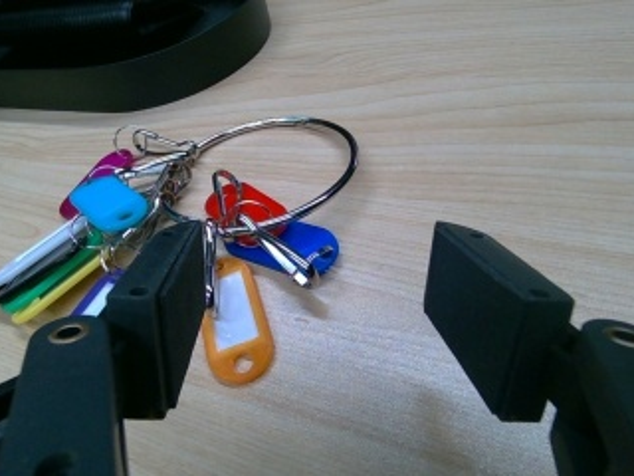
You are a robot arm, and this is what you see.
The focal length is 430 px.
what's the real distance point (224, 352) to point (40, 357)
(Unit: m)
approximately 0.079 m
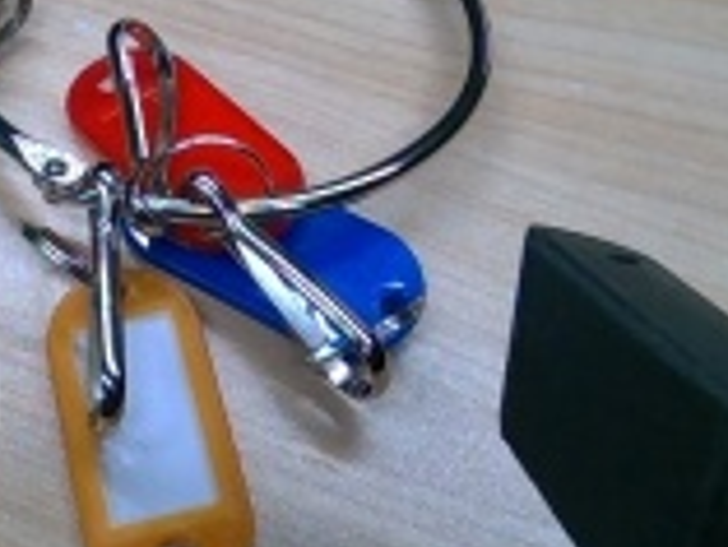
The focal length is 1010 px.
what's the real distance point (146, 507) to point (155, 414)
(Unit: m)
approximately 0.013 m
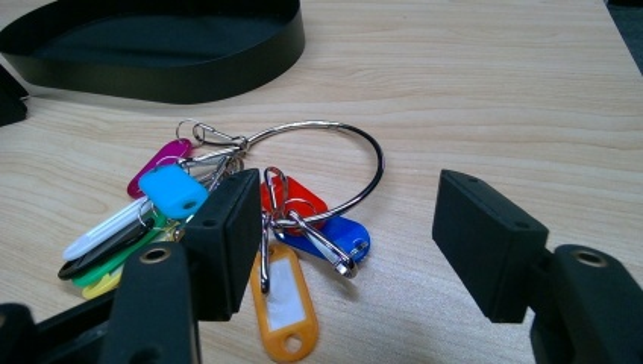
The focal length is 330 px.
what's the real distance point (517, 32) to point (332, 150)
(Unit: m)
approximately 0.188 m
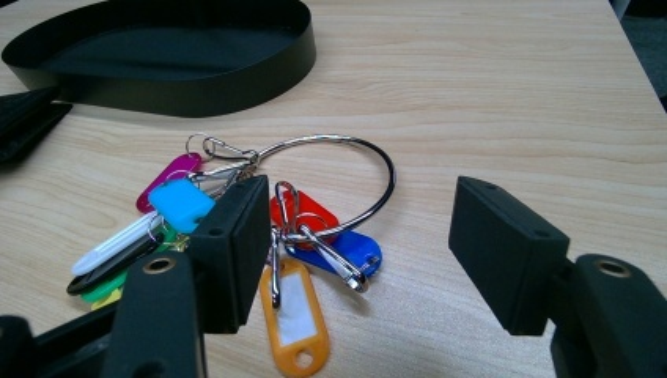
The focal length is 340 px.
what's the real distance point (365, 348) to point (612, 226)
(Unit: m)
approximately 0.121 m
